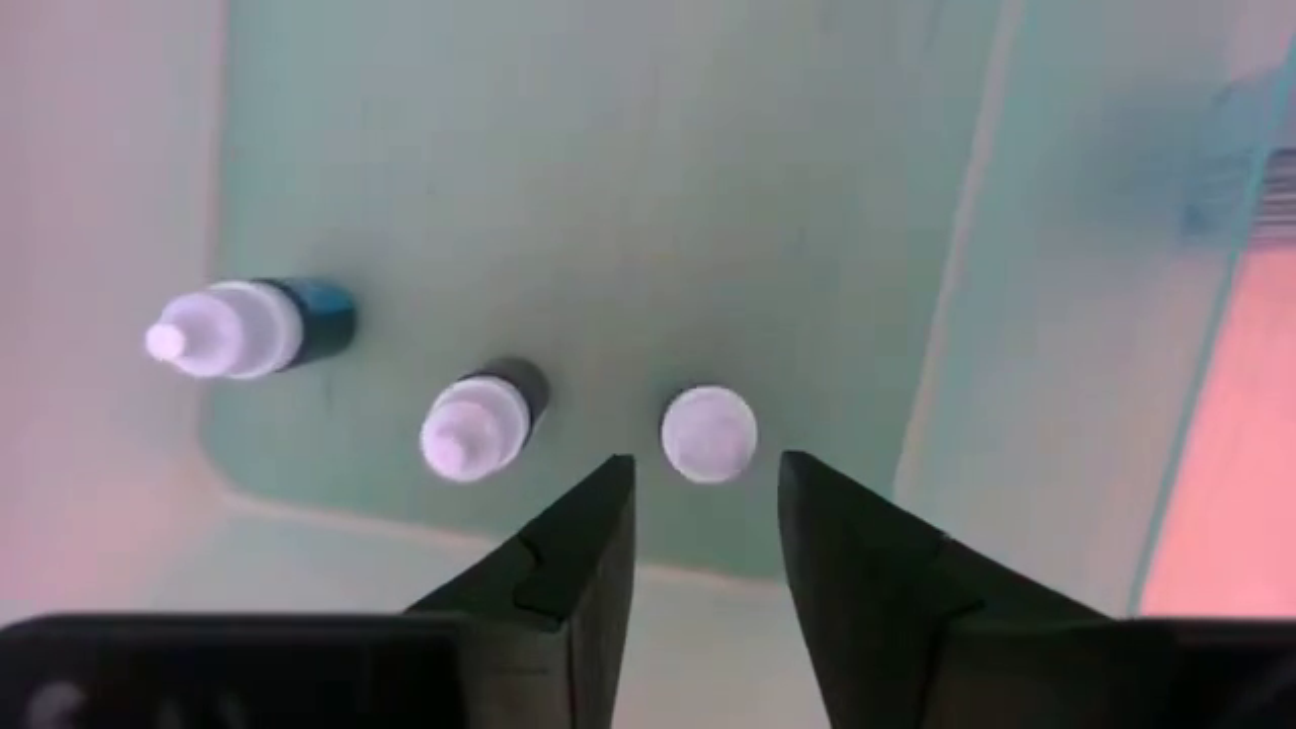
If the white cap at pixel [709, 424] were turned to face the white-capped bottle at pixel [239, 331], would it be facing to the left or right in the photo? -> Left
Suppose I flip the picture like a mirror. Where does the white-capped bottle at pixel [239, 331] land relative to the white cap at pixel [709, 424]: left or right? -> Right
